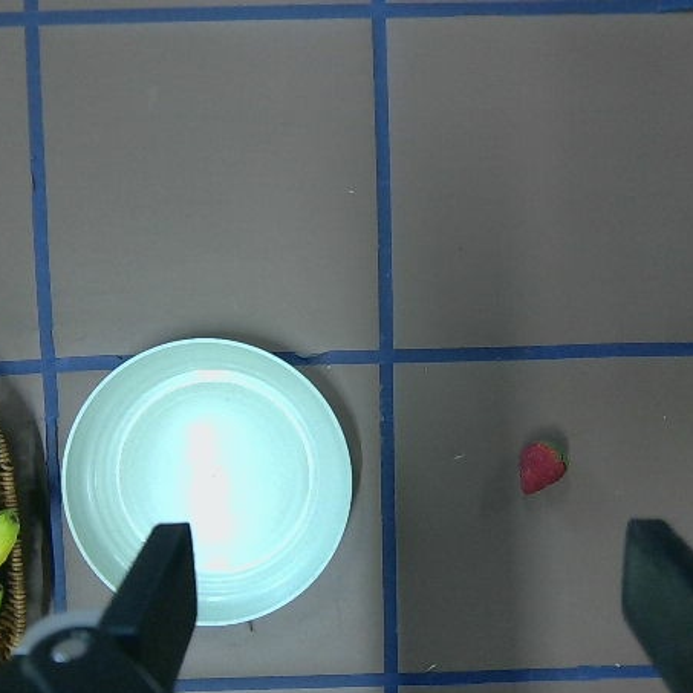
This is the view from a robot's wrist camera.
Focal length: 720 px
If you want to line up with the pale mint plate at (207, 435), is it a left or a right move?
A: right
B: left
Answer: B
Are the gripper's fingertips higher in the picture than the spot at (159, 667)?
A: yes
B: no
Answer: A
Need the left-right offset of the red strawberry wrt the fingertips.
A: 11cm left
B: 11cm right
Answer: B
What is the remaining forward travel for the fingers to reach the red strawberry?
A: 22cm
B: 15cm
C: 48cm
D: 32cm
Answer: D
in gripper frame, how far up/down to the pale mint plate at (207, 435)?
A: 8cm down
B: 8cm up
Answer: A
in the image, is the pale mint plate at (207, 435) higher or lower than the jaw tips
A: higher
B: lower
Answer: A
